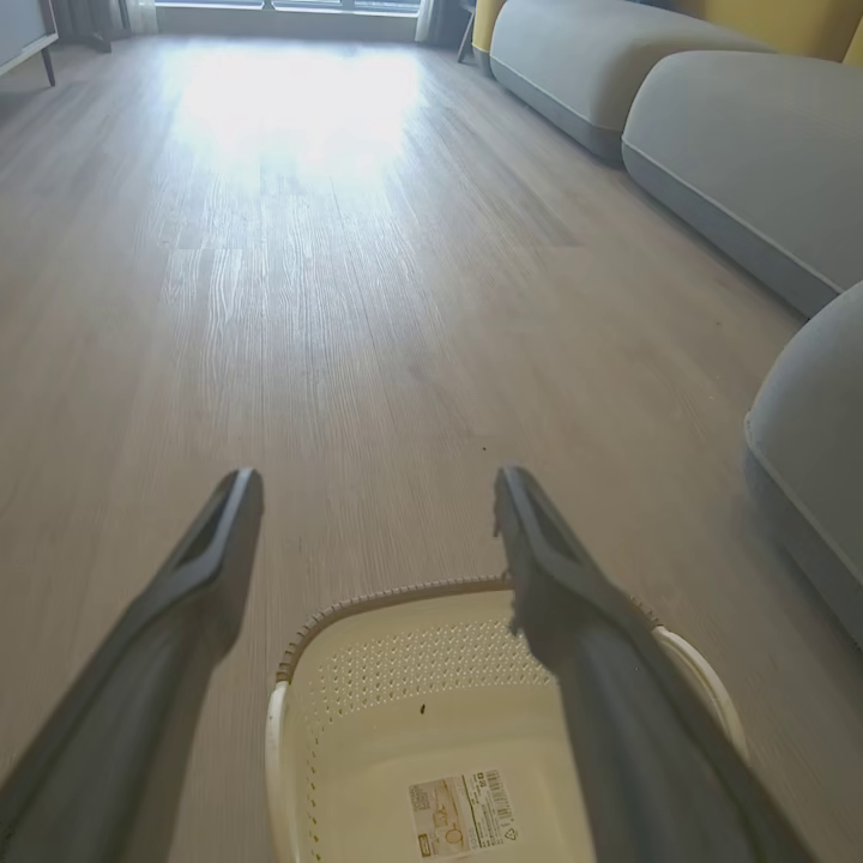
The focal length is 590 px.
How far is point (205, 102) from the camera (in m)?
2.089
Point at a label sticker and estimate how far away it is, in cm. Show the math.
Position in the image: (462, 807)
Opposite edges: (415, 824), (509, 804)
Size in pixels = √((509 - 415)² + (824 - 804)²) = 96 px
Real size ≈ 7.8 cm
Distance from the camera = focal length · real size / size in pixels = 590 · 7.8 / 96 = 47.9 cm
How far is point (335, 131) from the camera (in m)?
1.891
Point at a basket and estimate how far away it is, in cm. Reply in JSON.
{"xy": [418, 747], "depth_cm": 50.6}
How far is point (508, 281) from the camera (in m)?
1.191
